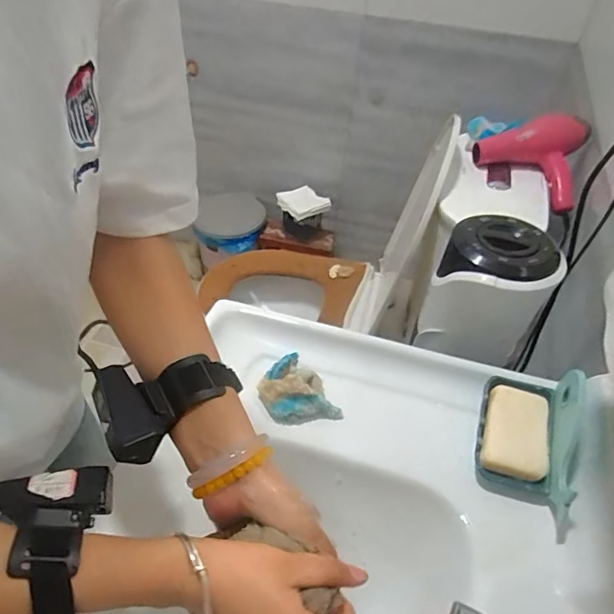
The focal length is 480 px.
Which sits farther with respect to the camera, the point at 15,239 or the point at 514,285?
the point at 514,285

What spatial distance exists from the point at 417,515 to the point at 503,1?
1.504 m

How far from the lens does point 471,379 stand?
56.0cm

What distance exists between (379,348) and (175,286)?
0.302m

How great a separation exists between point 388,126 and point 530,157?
74.3 cm

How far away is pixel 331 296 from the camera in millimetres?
1348

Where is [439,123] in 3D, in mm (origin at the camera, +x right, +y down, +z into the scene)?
(389, -518, 1620)

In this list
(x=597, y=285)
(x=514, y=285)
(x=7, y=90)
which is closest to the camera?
(x=7, y=90)

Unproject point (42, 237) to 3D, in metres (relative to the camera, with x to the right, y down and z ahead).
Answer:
(-0.144, -0.034, 0.268)

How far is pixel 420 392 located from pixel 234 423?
0.307 metres

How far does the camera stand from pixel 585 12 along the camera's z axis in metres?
1.375

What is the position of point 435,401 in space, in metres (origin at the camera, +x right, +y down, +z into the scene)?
(0.149, 0.117, 0.565)

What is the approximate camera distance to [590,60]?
1308mm

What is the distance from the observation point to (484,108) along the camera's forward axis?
1.535 metres

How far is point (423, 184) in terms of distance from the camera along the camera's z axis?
3.961 ft

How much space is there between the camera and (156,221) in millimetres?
367

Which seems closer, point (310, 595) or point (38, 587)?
point (38, 587)

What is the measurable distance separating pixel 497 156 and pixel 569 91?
1.572 feet

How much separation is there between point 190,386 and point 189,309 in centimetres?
6.4

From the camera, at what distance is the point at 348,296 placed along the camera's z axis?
134.0 cm

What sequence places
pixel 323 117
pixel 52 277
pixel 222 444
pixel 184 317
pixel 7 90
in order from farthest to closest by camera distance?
pixel 323 117
pixel 184 317
pixel 222 444
pixel 52 277
pixel 7 90

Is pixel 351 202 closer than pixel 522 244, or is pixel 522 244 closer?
pixel 522 244

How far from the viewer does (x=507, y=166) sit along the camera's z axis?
0.992 m
